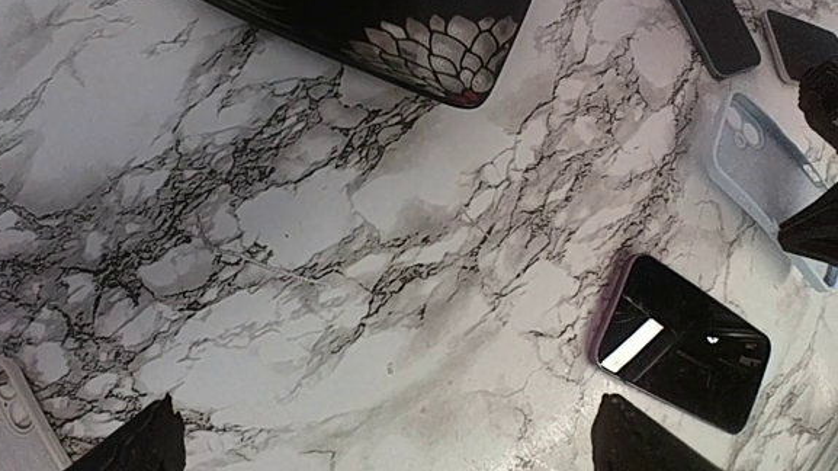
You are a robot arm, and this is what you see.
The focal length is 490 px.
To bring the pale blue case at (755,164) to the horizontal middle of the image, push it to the left.
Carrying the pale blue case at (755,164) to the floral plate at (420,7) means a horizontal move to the left in the frame.
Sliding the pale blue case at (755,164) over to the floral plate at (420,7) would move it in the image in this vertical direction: up.
